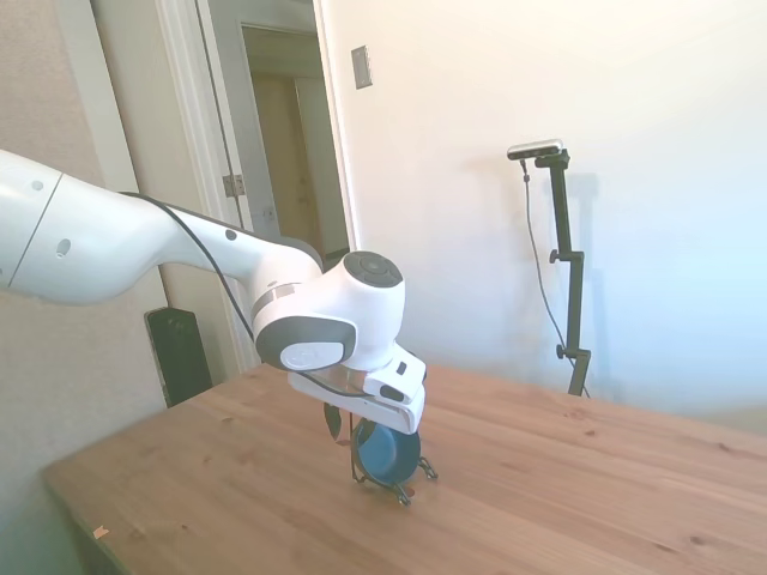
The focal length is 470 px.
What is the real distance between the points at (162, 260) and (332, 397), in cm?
29.5
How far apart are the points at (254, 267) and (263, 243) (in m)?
0.031
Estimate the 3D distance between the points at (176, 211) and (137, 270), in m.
0.097
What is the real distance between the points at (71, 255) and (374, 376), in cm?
34.5
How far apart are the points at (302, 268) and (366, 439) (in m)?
0.297
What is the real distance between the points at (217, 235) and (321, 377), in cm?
24.3
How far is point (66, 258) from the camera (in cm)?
37.2
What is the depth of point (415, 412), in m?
0.613
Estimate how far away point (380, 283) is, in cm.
51.0
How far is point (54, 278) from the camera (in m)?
0.376
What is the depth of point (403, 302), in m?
0.545
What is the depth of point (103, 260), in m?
0.389
